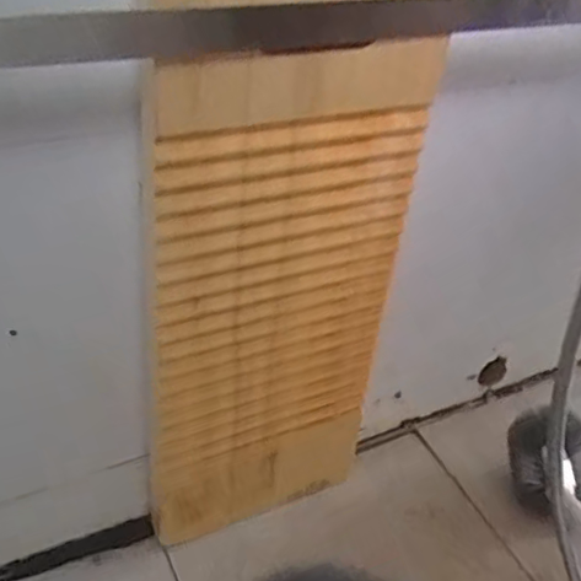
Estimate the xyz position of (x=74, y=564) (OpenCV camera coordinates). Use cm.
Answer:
(-19.1, 24.2, 61.3)

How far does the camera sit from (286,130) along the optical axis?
0.443 m

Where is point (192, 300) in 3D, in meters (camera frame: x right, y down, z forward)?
(-0.068, 0.007, 0.487)

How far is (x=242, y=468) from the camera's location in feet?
2.005

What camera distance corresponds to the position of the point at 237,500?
625 millimetres

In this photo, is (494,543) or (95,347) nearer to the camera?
(95,347)

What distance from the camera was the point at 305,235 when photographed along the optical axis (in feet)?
1.646

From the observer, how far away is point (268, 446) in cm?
61.4

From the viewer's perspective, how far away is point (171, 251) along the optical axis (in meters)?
0.454

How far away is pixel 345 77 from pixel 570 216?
1.188ft

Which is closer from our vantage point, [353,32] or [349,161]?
[353,32]

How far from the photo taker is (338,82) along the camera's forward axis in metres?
0.439

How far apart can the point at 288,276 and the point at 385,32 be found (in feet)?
0.590

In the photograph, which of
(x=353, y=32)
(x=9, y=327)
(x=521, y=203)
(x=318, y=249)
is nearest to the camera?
(x=353, y=32)

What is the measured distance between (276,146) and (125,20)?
0.430 ft

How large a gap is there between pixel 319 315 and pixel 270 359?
0.053m

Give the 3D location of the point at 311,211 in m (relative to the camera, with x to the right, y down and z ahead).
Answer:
(0.014, -0.055, 0.492)

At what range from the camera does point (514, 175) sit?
0.638 m

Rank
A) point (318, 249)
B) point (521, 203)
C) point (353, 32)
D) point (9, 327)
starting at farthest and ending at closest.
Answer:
point (521, 203)
point (318, 249)
point (9, 327)
point (353, 32)

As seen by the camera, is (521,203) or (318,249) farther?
(521,203)

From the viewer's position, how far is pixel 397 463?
0.741m

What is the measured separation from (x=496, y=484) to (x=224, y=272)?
427 mm

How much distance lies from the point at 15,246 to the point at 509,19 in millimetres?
352
